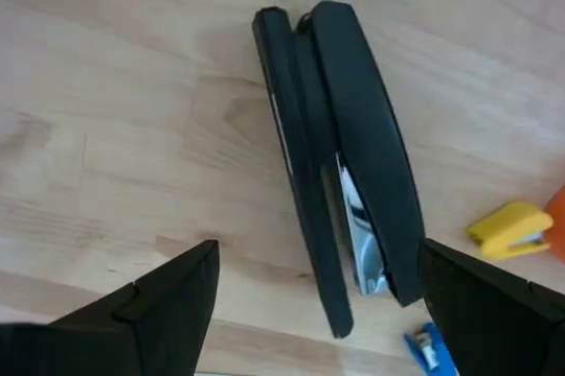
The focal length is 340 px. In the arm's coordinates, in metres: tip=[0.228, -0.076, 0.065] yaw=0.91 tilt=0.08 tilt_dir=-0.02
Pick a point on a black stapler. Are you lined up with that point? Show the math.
Black stapler: at (339, 166)
Spot straight below the gripper: (301, 187)
Offset right in the picture: about 0.017 m
Offset up in the picture: about 0.011 m
Picture right, in the arm's axes = (cos(yaw), sin(yaw)) = (cos(0.91), sin(0.91)) = (0.614, 0.790)
Picture up, in the arm's axes = (-sin(yaw), cos(yaw)) = (-0.790, 0.614)
Move = offset right * picture right + offset up * picture up = 0.017 * (0.614, 0.790) + 0.011 * (-0.790, 0.614) = (0.002, 0.020) m
Goal = tip + move = (0.228, -0.076) + (0.002, 0.020) = (0.230, -0.056) m
Length of the move = sqrt(0.002^2 + 0.020^2) = 0.02010 m
Lined up (within 0.02 m)? 0.02010 >= 0.02, so no
